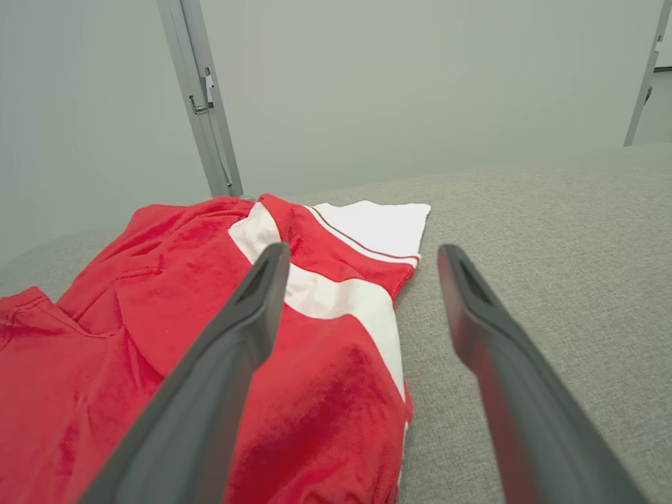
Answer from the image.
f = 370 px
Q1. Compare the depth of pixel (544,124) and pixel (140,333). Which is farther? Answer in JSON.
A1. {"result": "pixel (544,124)"}

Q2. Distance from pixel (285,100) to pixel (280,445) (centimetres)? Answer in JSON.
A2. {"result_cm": 61.8}

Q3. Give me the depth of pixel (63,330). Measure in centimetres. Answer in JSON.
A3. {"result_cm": 24.6}

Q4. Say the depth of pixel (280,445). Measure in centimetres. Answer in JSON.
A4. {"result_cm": 14.9}

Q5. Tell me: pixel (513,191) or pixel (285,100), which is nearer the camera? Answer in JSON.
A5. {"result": "pixel (513,191)"}

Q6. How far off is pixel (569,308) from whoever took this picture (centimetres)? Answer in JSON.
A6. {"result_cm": 26.2}

